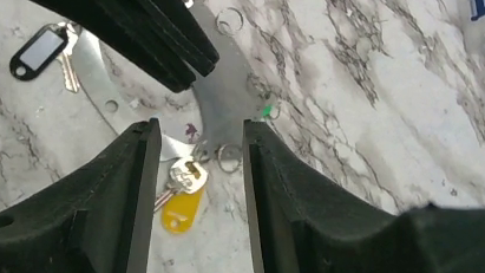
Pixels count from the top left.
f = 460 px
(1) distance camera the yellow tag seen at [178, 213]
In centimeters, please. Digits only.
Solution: 32.0
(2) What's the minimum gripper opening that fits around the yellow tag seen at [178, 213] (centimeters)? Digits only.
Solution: 2.2
